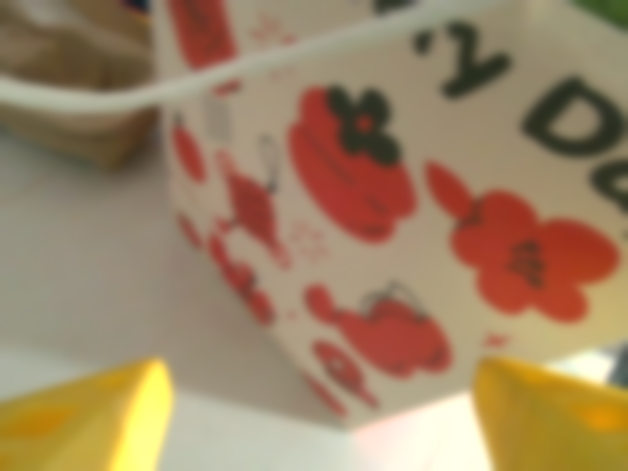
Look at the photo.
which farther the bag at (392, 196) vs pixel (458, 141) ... the bag at (392, 196)
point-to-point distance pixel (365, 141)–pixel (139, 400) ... 0.092 m
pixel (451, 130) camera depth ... 0.098 m
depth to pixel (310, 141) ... 0.139 m
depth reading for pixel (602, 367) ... 0.354 m
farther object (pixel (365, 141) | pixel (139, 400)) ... pixel (365, 141)
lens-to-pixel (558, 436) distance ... 0.063 m
